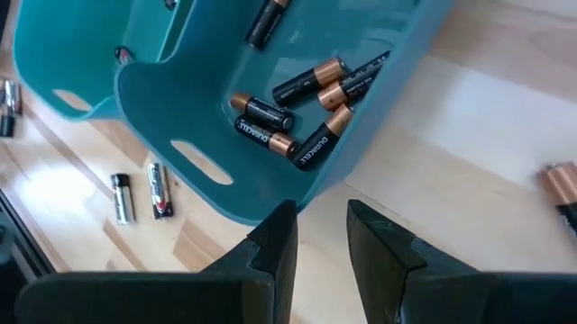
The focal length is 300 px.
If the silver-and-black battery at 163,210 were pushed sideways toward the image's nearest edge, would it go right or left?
left
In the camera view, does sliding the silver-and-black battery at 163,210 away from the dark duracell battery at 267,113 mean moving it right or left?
left
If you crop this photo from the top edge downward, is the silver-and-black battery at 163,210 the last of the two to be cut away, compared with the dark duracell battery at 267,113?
yes
